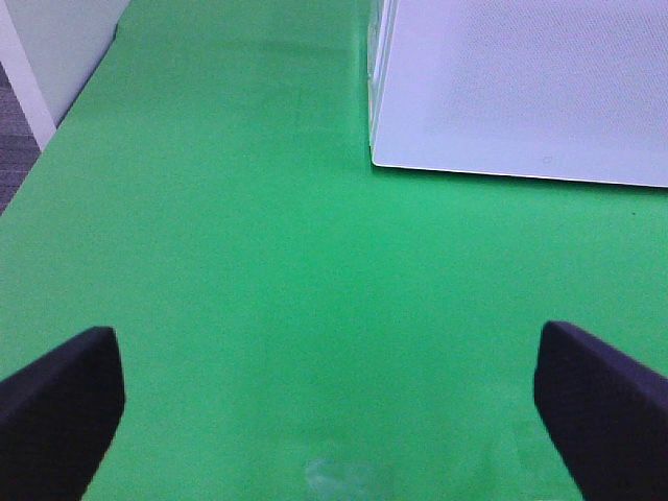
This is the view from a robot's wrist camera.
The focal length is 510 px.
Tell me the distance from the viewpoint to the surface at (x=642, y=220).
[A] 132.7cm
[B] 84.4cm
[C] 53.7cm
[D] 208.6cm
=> C
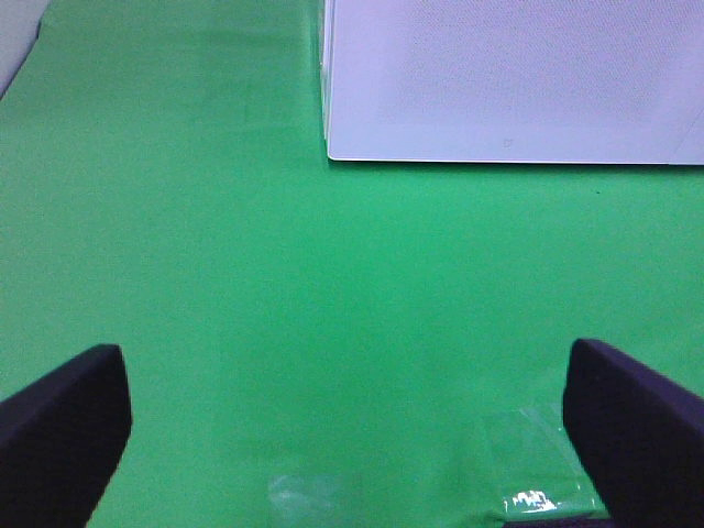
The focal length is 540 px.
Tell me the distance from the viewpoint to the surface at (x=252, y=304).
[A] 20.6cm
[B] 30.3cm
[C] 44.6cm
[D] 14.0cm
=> C
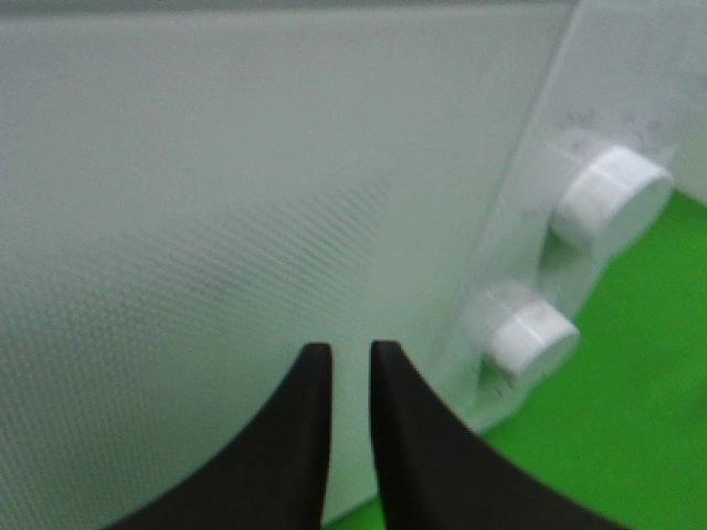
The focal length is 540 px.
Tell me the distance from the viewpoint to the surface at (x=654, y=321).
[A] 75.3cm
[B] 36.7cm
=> B
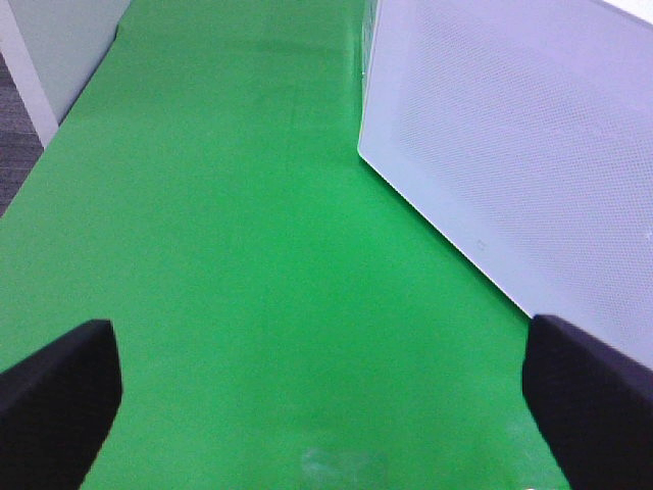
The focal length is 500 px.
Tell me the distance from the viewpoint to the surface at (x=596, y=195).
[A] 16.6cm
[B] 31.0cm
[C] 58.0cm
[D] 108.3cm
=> B
